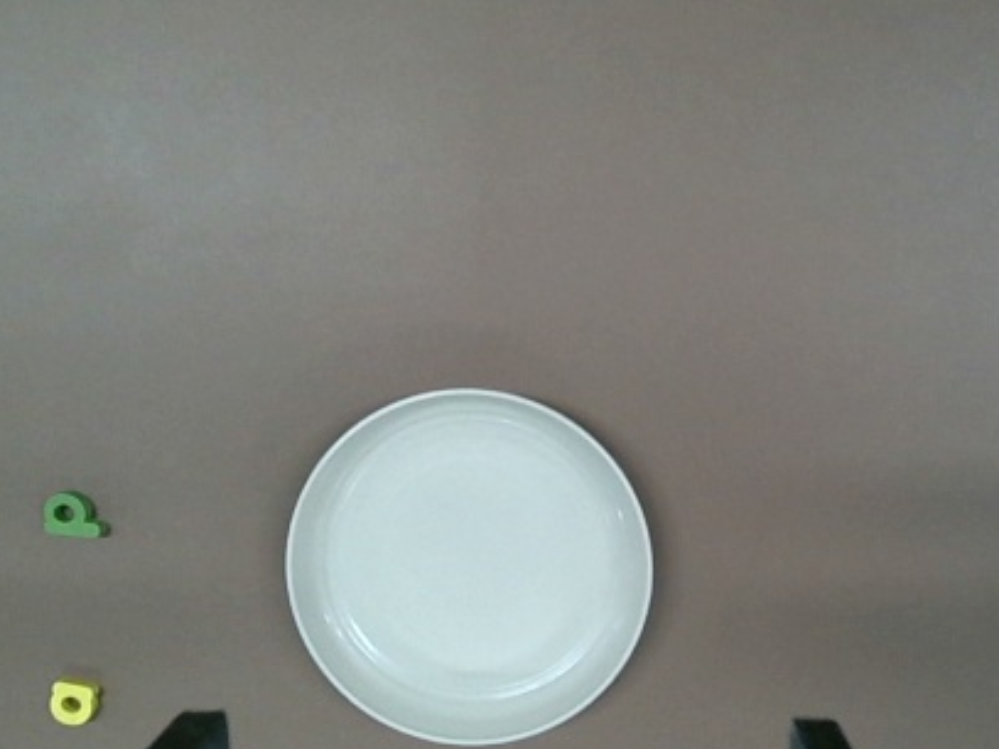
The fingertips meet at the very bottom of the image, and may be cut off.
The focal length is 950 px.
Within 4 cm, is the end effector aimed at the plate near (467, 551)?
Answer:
Nope
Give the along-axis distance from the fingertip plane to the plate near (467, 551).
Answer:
0.363 m
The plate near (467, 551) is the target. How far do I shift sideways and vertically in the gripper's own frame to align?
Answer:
0.049 m left, 0.070 m down
